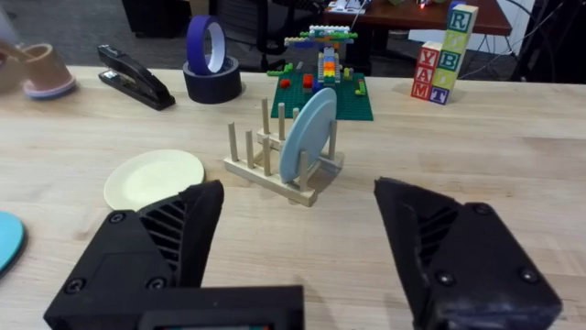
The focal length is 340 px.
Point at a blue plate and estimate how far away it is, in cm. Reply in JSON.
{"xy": [308, 136], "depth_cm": 34.4}
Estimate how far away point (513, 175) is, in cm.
42.1
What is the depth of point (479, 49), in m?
2.61
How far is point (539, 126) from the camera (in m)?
0.51
